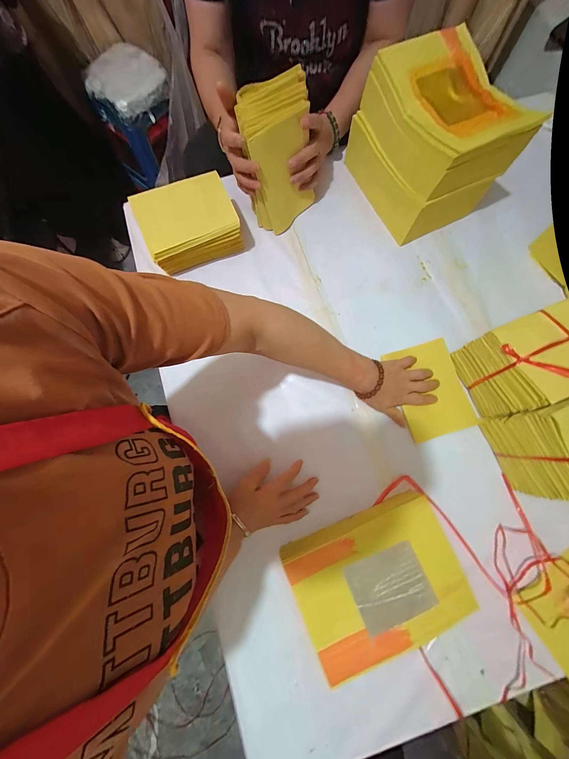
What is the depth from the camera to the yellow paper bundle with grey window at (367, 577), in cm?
39.3
